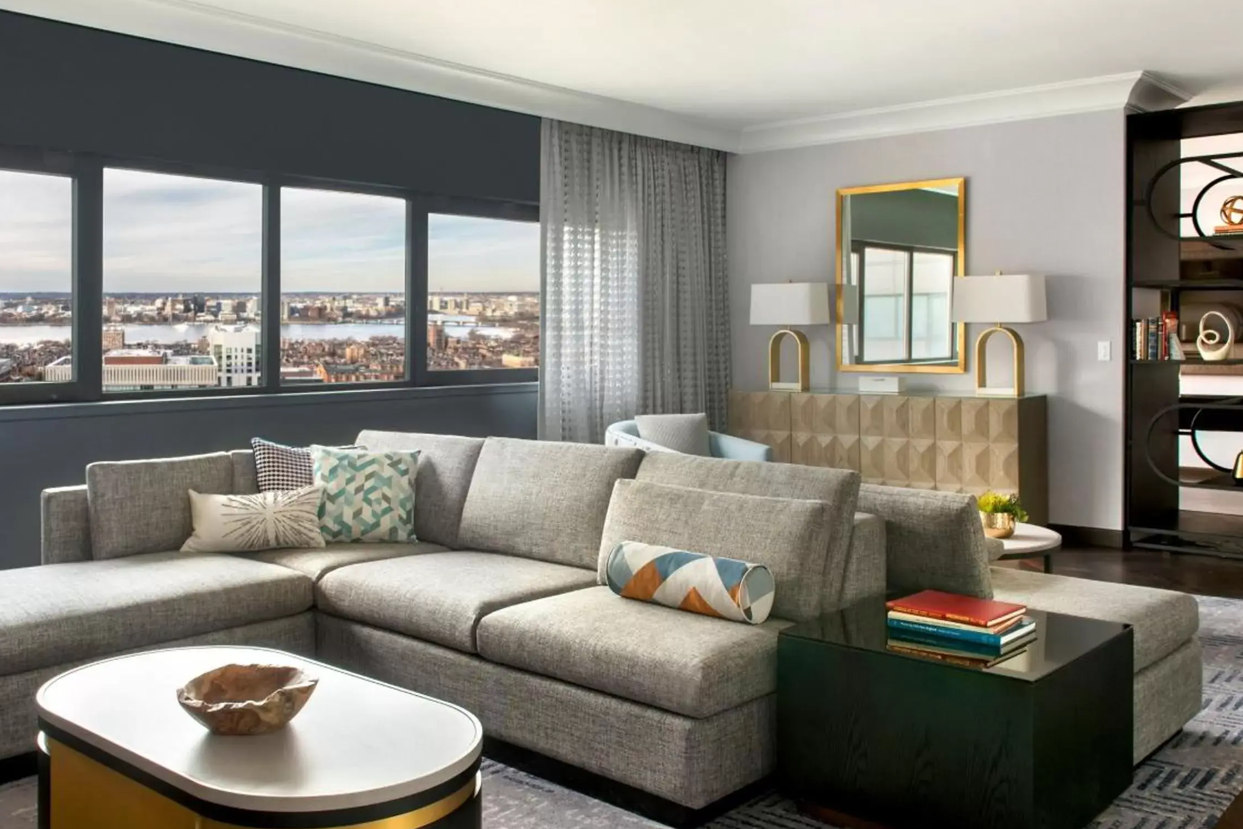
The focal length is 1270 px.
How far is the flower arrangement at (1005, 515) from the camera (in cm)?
488.3
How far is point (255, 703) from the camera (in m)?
2.502
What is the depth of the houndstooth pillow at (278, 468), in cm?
451.6
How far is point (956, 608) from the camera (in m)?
3.020
